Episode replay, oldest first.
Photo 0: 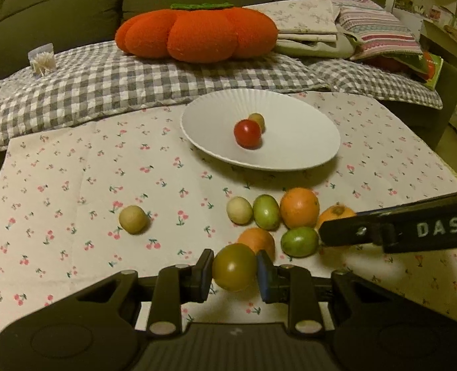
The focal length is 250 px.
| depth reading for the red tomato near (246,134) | 31.4 cm. |
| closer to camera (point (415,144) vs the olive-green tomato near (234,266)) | The olive-green tomato near (234,266). |
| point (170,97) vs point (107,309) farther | Point (170,97). |
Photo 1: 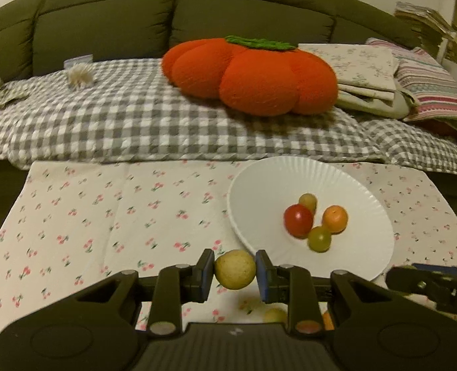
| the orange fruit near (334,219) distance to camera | 28.3 cm. |
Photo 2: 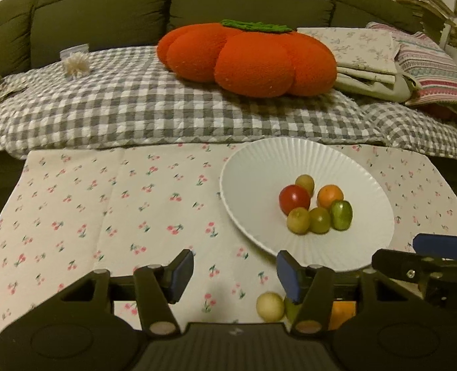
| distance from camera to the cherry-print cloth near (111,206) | 27.9 cm. |
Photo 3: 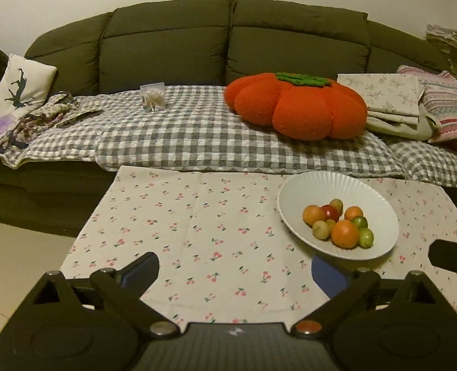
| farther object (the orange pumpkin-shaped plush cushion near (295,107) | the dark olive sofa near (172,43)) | The dark olive sofa. |
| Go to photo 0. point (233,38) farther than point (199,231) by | 16.8 cm. |
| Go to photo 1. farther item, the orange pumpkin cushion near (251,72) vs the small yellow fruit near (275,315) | The orange pumpkin cushion. |
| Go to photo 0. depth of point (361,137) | 38.9 cm. |
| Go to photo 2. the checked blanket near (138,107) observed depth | 36.3 cm. |
